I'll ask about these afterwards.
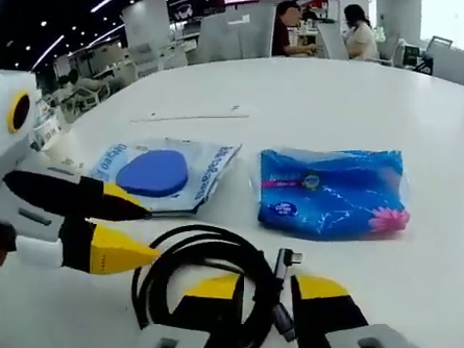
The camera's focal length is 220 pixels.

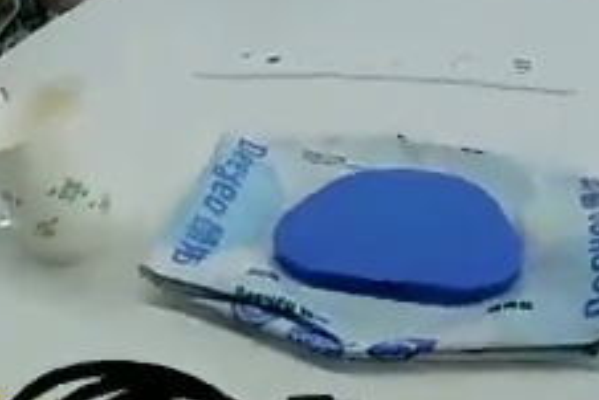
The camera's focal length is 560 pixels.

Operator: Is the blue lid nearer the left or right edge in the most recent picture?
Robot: right
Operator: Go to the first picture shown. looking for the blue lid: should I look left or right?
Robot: left
